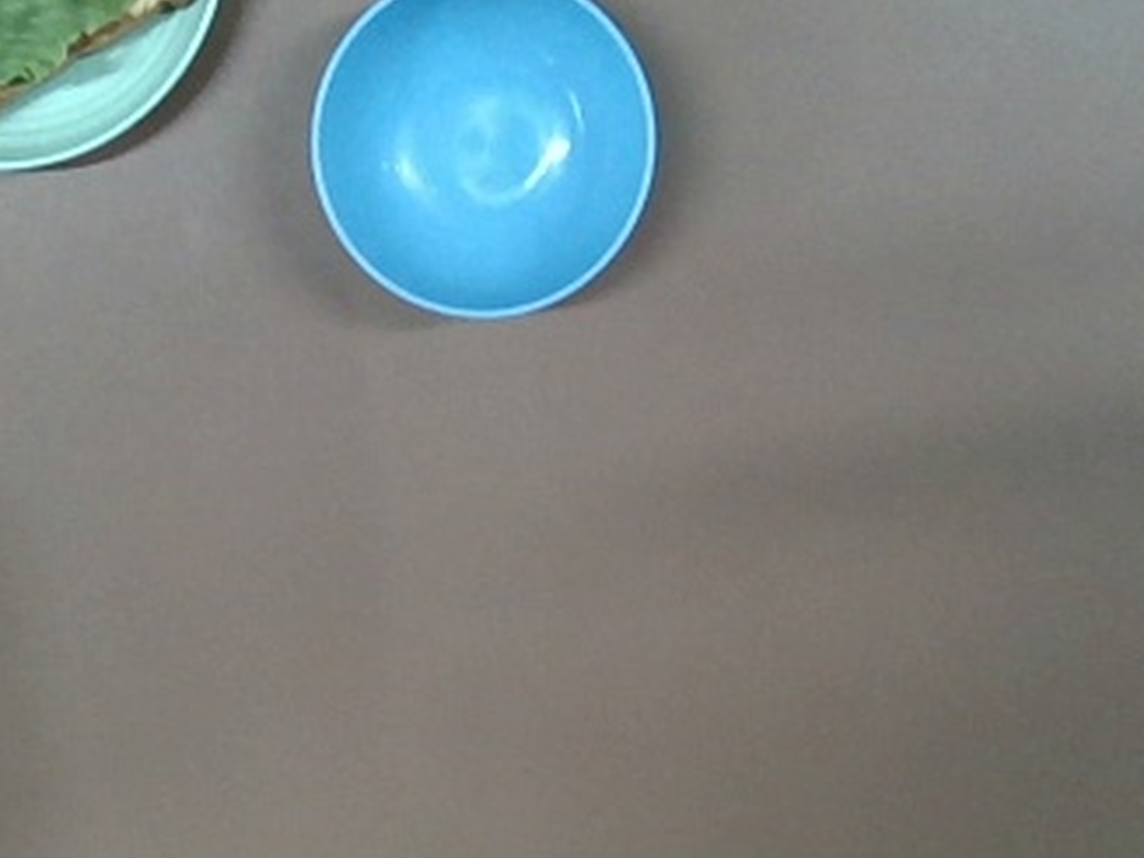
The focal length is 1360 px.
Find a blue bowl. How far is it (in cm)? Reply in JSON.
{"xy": [484, 134], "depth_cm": 57.5}
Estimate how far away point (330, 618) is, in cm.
63.2
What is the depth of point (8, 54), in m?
0.539
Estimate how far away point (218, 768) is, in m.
0.651
